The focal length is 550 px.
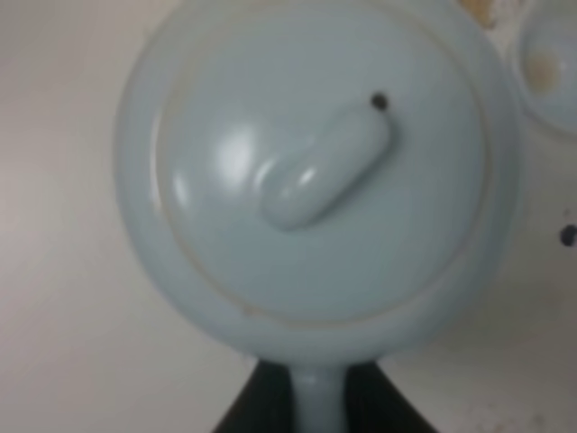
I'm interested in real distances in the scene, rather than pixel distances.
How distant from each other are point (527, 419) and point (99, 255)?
8.01 inches

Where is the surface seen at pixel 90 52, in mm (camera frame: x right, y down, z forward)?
(-83, -69, 229)

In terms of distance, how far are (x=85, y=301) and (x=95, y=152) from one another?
63mm

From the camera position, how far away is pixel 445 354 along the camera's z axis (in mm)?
247

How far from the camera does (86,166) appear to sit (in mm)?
231

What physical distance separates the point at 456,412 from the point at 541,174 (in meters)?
0.113

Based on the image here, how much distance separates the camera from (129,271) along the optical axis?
0.234 meters

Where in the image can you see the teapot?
(315, 180)

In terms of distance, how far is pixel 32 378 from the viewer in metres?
0.233

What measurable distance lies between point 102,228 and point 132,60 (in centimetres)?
7.1

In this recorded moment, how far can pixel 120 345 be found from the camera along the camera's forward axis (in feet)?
0.772

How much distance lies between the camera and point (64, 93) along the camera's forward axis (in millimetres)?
229

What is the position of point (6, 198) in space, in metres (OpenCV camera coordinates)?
(-0.117, -0.009, 0.229)

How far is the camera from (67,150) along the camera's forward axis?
0.230 m

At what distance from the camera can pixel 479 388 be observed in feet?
0.816
